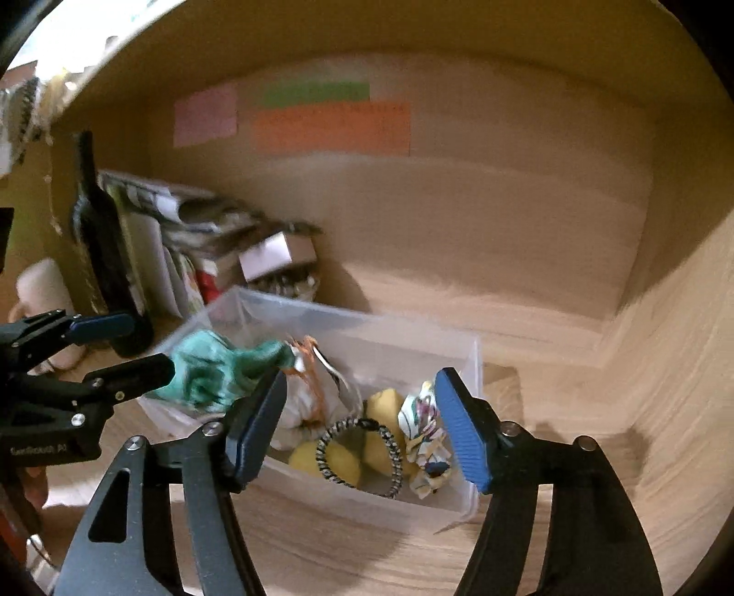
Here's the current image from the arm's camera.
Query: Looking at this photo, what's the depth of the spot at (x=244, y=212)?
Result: roughly 348 mm
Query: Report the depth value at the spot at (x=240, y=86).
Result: roughly 275 mm
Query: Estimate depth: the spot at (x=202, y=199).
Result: roughly 299 mm
